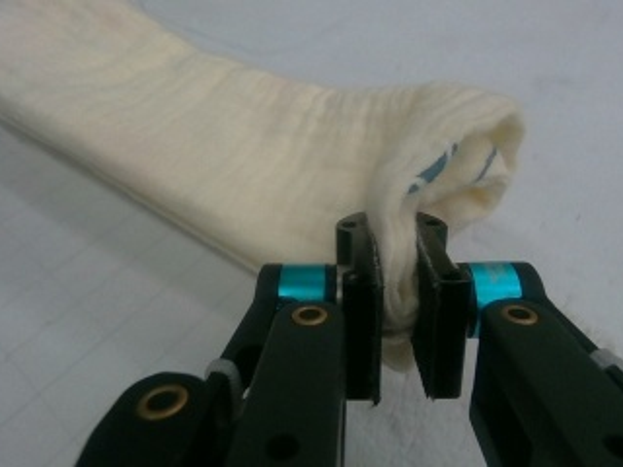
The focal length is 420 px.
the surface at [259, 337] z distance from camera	70 millimeters
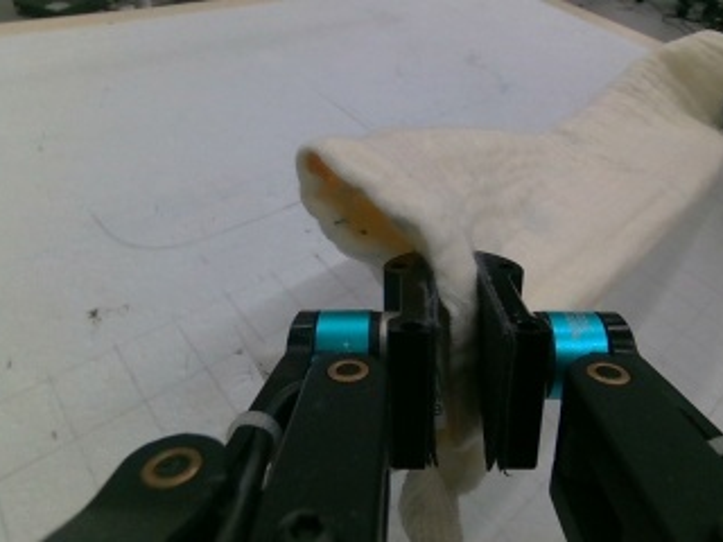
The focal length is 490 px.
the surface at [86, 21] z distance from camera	352 millimeters
